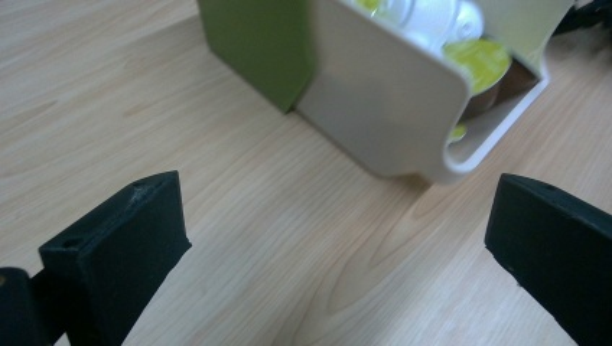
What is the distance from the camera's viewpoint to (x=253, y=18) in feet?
0.723

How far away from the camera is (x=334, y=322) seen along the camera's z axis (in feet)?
0.598

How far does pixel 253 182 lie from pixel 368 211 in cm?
8.6

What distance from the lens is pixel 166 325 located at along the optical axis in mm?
179

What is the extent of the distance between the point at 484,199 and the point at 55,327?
25.2 cm

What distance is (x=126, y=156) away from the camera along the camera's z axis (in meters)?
0.239

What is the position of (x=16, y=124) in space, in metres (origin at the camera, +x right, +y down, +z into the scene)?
(-0.233, -0.039, 0.251)

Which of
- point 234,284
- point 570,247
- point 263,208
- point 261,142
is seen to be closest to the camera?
point 570,247

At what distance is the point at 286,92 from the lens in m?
0.243

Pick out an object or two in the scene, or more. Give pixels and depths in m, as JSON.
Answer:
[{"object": "yellow-lidded capsule", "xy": [477, 56], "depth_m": 0.183}, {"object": "box", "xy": [393, 108], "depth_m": 0.179}]

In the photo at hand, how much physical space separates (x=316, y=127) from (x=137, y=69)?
179mm

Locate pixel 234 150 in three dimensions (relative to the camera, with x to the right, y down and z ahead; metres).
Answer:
(-0.055, -0.017, 0.246)

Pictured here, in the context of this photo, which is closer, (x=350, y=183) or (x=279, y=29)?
(x=279, y=29)

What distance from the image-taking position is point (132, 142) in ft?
0.808

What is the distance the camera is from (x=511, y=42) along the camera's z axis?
22.6 cm

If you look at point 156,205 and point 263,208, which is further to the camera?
point 263,208

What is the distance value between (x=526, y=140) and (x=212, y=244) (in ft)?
0.879

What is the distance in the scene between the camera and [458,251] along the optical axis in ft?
0.685
